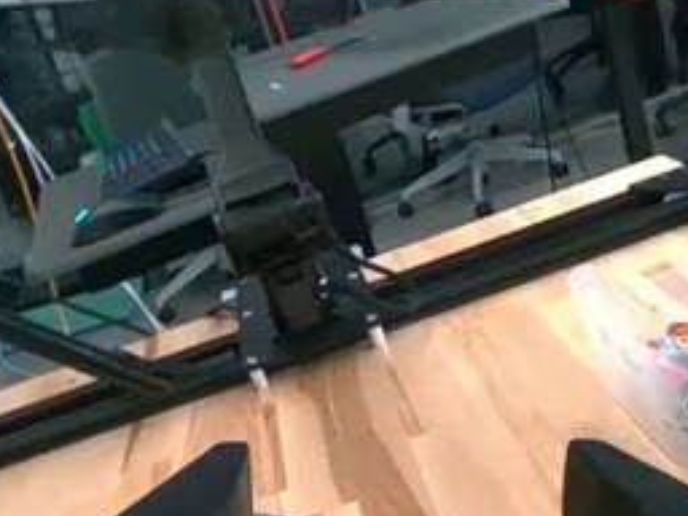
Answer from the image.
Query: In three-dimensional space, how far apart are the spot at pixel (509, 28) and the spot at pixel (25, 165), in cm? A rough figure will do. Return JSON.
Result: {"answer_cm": 279}
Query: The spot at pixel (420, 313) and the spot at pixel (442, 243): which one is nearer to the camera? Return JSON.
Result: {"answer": "spot at pixel (420, 313)"}
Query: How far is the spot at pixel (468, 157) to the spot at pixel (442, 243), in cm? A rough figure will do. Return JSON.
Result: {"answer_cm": 270}
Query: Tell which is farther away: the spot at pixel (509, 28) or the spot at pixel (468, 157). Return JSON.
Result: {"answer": "spot at pixel (468, 157)"}
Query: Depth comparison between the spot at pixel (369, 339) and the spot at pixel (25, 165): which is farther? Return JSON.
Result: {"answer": "spot at pixel (25, 165)"}
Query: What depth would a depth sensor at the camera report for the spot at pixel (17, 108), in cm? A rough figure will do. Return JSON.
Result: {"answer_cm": 361}
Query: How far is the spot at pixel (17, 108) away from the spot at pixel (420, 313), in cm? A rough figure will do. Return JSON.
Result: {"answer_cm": 325}
